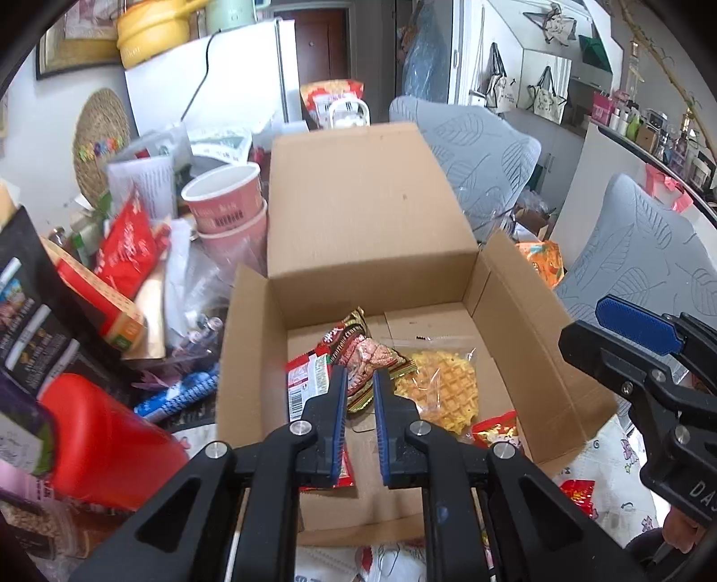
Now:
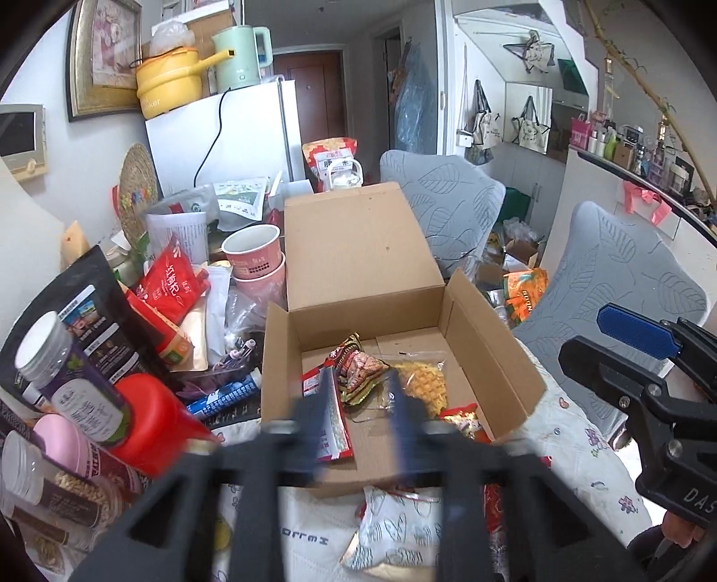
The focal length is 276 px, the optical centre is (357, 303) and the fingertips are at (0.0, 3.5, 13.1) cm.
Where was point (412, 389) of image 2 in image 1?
[435, 390]
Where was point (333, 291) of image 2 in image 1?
[331, 250]
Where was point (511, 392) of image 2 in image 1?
[563, 395]
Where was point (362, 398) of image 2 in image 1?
[366, 401]
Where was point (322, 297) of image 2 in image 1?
[316, 257]
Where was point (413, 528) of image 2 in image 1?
out of view
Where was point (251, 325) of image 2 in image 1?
[215, 298]
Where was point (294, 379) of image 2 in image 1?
[274, 370]
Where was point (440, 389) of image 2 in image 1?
[471, 391]
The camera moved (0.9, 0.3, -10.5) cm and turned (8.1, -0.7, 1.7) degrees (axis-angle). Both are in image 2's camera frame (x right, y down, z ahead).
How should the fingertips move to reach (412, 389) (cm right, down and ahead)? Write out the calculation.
Match in image 1: (435, 390)
Lens distortion: small
With the camera's turn undone = (435, 390) rotated by (-8.1, 0.7, -1.7) degrees = (447, 433)
Disparity in y = 433 - 389 = 44 px
Pixels from centre = 433 - 303 = 130 px
Depth = (focal length * move down - pixels from centre * move ahead) / disparity = (276 * 0.3 - 130 * (-10.5)) / 44 = (82.8 - (-1365)) / 44 = 1447.8 / 44 = 32.9 cm
Right of the camera ≈ 6.9 cm
Down from the camera ≈ 10.9 cm
From the fingertips = (right, down, depth) - fingertips = (6.9, 10.9, 32.9) - (0.0, 3.5, 13.1) = (6.9, 7.4, 19.8) cm
Between the fingers? no
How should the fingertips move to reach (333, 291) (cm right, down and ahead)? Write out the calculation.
Match in image 1: (331, 250)
Lens distortion: small
With the camera's turn undone = (331, 250) rotated by (-8.1, 0.7, -1.7) degrees = (334, 290)
Disparity in x = 334 - 333 = 1 px, too small to triangulate
Depth by eye ≈ 38.5 cm
Right of the camera = (x - centre x) * depth / focal length = (333 - 357) * 38.5 / 276 = -3.3 cm
Down from the camera = (y - centre y) * depth / focal length = (291 - 303) * 38.5 / 276 = -1.7 cm
From the fingertips = (right, down, depth) - fingertips = (-3.3, -1.7, 38.5) - (0.0, 3.5, 13.1) = (-3.3, -5.2, 25.4) cm
Between the fingers? no
